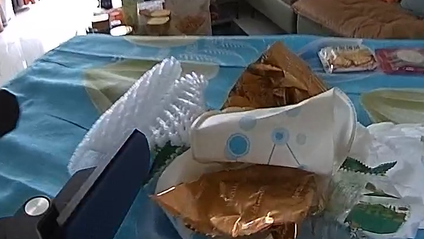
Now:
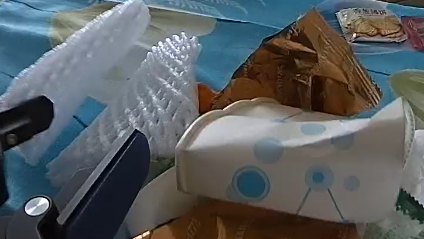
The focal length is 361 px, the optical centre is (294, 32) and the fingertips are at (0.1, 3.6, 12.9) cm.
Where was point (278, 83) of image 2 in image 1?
[262, 99]
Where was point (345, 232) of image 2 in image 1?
[305, 180]
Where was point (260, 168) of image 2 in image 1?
[243, 133]
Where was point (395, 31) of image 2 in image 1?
[367, 61]
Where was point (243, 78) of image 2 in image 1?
[236, 96]
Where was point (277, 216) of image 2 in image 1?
[258, 171]
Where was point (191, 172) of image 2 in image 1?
[201, 145]
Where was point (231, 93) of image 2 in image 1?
[228, 106]
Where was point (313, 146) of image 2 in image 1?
[275, 116]
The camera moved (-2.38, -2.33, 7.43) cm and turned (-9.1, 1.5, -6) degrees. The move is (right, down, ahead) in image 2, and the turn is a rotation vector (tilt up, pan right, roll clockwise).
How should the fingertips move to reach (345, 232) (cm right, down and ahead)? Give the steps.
In image 1: (305, 180)
Lens distortion: too large to triangulate
Depth ~ 11.1 cm
Right of the camera ~ 1.8 cm
Down from the camera ~ 7.0 cm
From the fingertips = (right, down, depth) - fingertips = (1.8, 7.0, 11.1) - (0.1, 3.6, 12.9) = (1.7, 3.4, -1.8) cm
Is that point where the fingertips would close? no
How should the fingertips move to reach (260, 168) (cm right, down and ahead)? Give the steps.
In image 1: (243, 133)
Lens distortion: small
Without the rotation = (243, 133) rotated by (9.1, -1.5, 6) degrees = (228, 68)
Disparity in y = 68 - 168 = -100 px
Pixels from centre = 68 - 32 = 36 px
Depth = (focal length * move down - pixels from centre * move ahead) / disparity = (361 * (-2.33) - 36 * 7.43) / (-100) = (-841.13 - 267.48) / (-100) = -1108.61 / (-100) = 11.1 cm
Right of the camera ~ -1.1 cm
Down from the camera ~ 4.4 cm
From the fingertips = (right, down, depth) - fingertips = (-1.1, 4.4, 11.1) - (0.1, 3.6, 12.9) = (-1.2, 0.8, -1.8) cm
Is that point where the fingertips would close? yes
